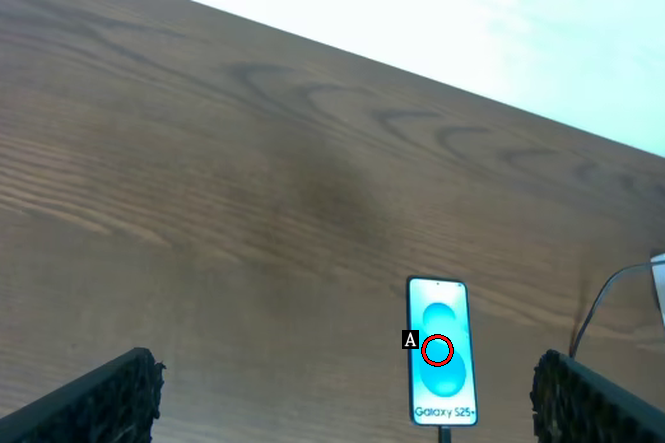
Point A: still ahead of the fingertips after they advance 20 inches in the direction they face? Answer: no
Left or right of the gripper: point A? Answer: right
